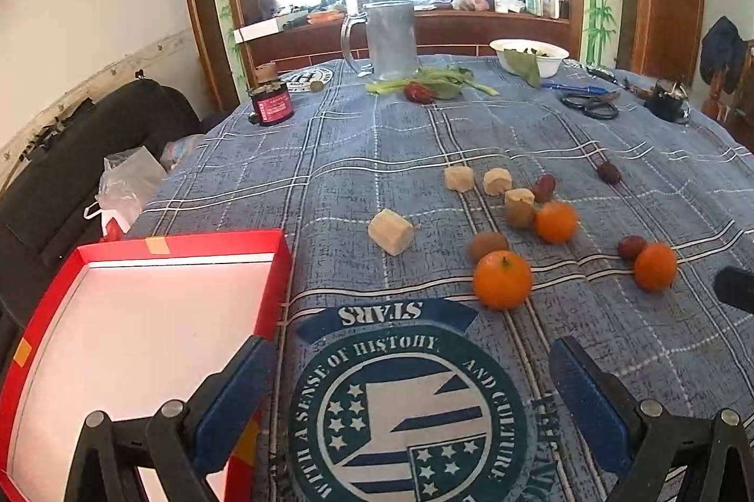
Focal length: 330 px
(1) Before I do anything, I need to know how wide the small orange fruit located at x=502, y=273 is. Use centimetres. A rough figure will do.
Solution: 3 cm
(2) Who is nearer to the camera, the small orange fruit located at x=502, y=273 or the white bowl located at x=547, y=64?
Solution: The small orange fruit
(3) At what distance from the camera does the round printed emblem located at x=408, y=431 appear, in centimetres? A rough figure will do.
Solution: 14 cm
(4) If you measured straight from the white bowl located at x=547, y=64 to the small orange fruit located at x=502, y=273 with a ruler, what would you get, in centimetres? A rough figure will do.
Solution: 49 cm
